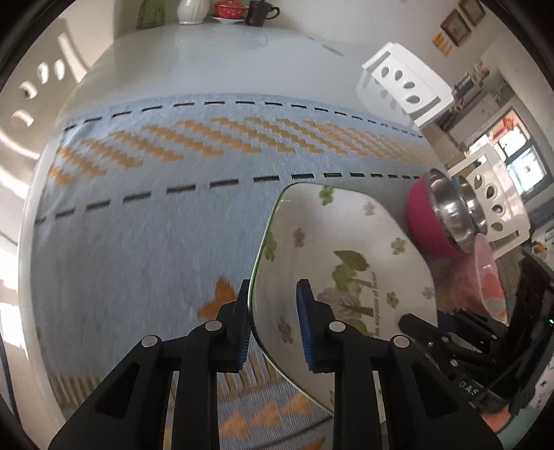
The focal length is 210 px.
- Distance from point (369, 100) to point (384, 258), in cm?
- Around 38.9 centimeters.
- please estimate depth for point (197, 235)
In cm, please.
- Estimated at 15.7 centimeters.
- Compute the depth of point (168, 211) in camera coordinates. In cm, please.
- Point (168, 211) sits about 15.7 centimeters away.
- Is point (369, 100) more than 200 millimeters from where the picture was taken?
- Yes.
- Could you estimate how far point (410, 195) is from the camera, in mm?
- 224 millimeters.
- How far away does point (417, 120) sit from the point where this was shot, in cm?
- About 50.1 centimeters from the camera.
